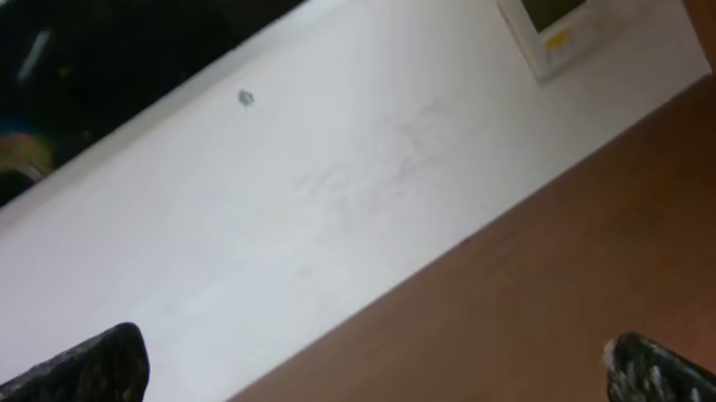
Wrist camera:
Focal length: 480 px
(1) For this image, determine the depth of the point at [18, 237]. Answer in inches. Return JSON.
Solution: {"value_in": 24.5}
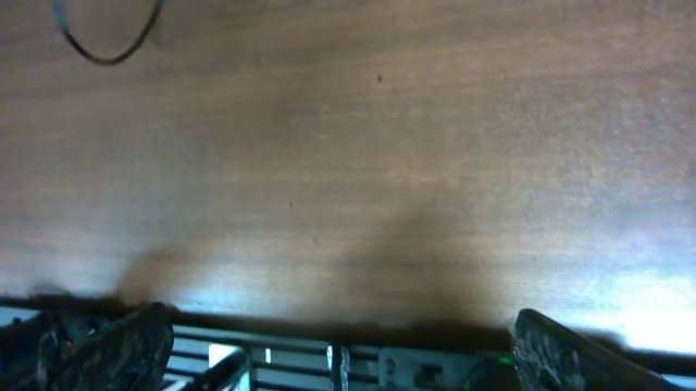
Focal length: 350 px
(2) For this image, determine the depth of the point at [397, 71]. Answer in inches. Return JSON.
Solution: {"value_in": 12.5}
